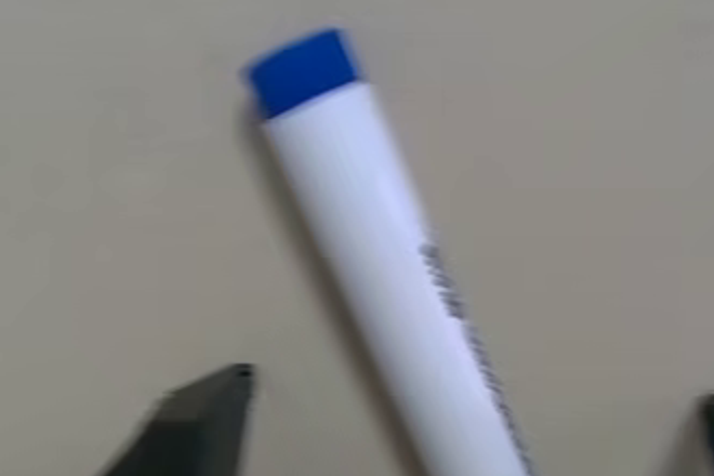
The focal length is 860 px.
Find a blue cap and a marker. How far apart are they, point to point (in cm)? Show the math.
Blue cap: at (310, 68), depth ~ 11.4 cm
Marker: at (325, 122), depth ~ 11.5 cm
Difference across the image ~ 0.7 cm
Depth difference = 11.5 - 11.4 = 0.1 cm
Distance = sqrt(difference across the image**2 + depth difference**2) = sqrt(0.7**2 + 0.1**2) = 0.7 cm
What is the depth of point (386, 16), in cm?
12.2
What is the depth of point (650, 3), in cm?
12.4
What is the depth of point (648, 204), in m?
0.132
